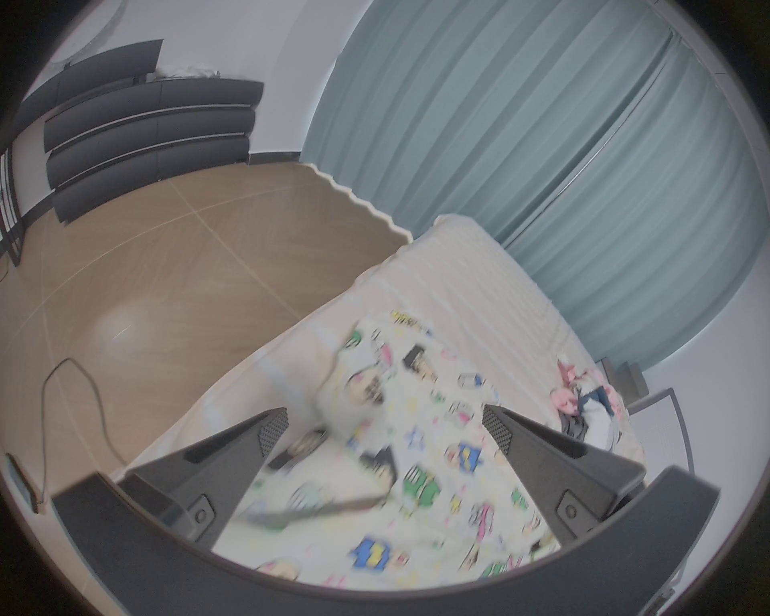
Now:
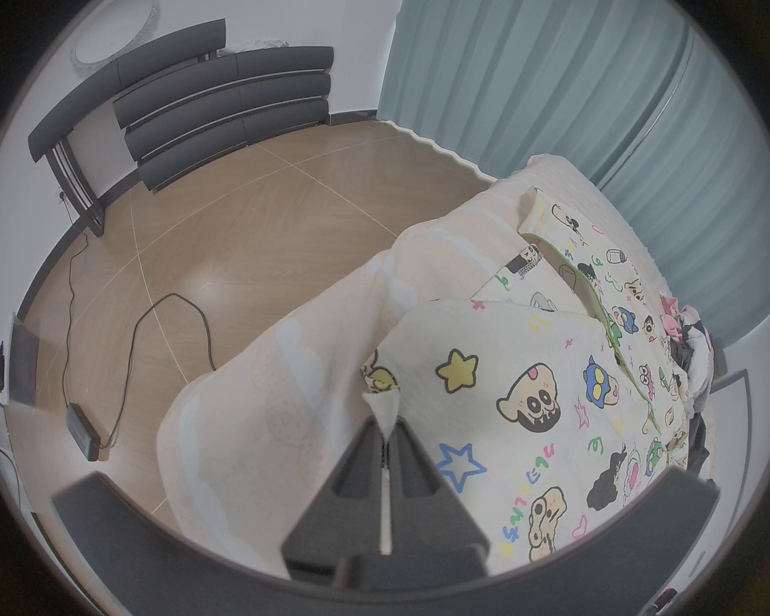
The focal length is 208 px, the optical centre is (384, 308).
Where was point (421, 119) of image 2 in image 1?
[341, 167]
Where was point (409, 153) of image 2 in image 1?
[322, 203]
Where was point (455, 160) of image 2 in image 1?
[370, 211]
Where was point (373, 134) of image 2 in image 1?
[291, 179]
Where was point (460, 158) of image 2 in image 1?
[375, 209]
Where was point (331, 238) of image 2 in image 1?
[215, 308]
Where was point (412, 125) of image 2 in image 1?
[332, 172]
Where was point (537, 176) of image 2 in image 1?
[409, 267]
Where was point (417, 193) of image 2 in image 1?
[318, 251]
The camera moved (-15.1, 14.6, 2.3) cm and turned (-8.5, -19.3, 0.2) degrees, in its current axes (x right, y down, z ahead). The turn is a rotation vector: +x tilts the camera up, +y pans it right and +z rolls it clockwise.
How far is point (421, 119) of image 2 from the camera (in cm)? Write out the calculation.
Match in image 1: (341, 167)
Lens distortion: too large to triangulate
Depth: about 120.7 cm
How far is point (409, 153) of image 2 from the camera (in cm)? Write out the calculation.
Match in image 1: (322, 203)
Lens distortion: too large to triangulate
Depth: about 112.9 cm
